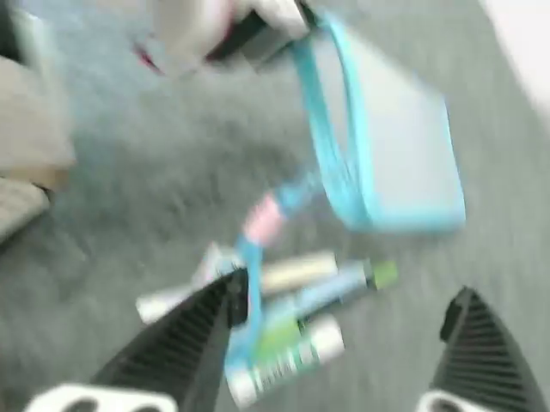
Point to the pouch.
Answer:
[390, 146]

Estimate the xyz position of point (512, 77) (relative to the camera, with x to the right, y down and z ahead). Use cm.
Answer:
(25.4, -14.3, 43.2)

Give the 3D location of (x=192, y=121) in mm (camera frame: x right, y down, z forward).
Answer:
(-67, -63, 286)

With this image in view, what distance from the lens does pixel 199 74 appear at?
297mm

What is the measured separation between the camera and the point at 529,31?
0.45 m

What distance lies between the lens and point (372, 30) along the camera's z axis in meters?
0.37

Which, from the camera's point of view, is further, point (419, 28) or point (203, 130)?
point (419, 28)

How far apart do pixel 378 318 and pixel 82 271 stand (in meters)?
0.21

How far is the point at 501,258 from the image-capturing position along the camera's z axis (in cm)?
36.0

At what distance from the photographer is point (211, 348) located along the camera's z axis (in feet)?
0.31

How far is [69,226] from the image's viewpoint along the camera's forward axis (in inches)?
9.50

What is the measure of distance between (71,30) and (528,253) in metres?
0.43

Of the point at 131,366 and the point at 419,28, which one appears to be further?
the point at 419,28

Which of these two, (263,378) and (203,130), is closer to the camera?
(263,378)

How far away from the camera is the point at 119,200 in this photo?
25.5cm

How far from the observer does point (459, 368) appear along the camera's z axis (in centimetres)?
8.4

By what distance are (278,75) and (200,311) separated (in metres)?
0.26

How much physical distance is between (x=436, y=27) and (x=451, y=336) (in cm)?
40.0
